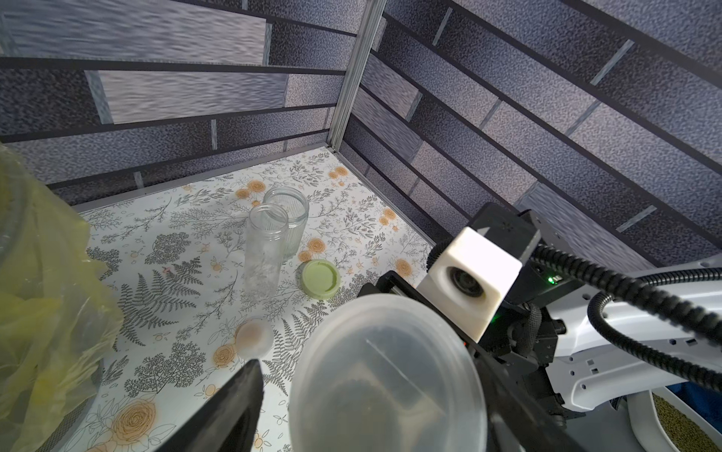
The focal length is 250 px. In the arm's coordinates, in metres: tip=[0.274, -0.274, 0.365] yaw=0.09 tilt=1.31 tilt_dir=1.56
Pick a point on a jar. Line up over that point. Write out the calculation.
Jar: at (267, 225)
Where the gripper would land: below the image
Gap right in the image ~ -0.079 m
Gap up in the image ~ 0.220 m
Image right, in the arm's axes = (cos(yaw), sin(yaw)) = (cos(0.09), sin(0.09)) = (0.996, 0.090)
Image up, in the arm's axes = (-sin(yaw), cos(yaw)) = (-0.090, 0.996)
Move = gap right * image right + gap up * image up = -0.079 * (0.996, 0.090) + 0.220 * (-0.090, 0.996) = (-0.098, 0.212) m
New position = tip + move = (0.274, -0.274) + (-0.098, 0.212) = (0.176, -0.062) m
Length of the move = sqrt((-0.098)**2 + 0.212**2) = 0.234 m
Already lined up (within 0.02 m)? 0.234 >= 0.02, so no
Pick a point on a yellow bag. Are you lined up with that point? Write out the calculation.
Yellow bag: at (64, 349)
Where the gripper would land: below the image
Gap right in the image ~ -0.162 m
Gap up in the image ~ 0.035 m
Image right, in the arm's axes = (cos(yaw), sin(yaw)) = (cos(0.09), sin(0.09)) = (0.996, 0.090)
Image up, in the arm's axes = (-sin(yaw), cos(yaw)) = (-0.090, 0.996)
Move = gap right * image right + gap up * image up = -0.162 * (0.996, 0.090) + 0.035 * (-0.090, 0.996) = (-0.165, 0.020) m
New position = tip + move = (0.274, -0.274) + (-0.165, 0.020) = (0.109, -0.254) m
Length of the move = sqrt((-0.165)**2 + 0.020**2) = 0.166 m
Lined up (within 0.02 m)? 0.166 >= 0.02, so no
